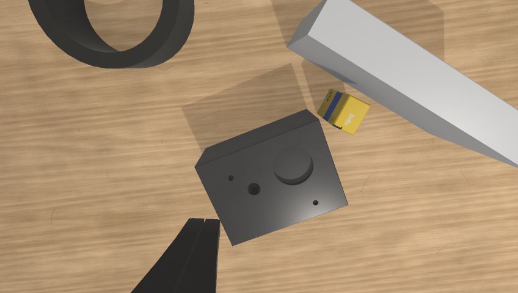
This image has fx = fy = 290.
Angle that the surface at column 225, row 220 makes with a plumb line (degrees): 90 deg
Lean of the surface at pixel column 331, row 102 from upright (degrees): 0 deg
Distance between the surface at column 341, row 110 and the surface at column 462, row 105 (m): 0.069 m
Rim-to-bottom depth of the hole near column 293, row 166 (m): 0.004 m
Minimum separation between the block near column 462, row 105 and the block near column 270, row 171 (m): 0.035 m
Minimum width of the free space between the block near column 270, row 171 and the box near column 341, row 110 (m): 0.007 m
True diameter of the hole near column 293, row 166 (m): 0.030 m
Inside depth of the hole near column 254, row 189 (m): 0.015 m
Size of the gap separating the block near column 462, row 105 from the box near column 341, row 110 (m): 0.009 m
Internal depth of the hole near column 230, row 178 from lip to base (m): 0.004 m
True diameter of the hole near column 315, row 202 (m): 0.004 m
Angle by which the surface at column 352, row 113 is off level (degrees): 0 deg
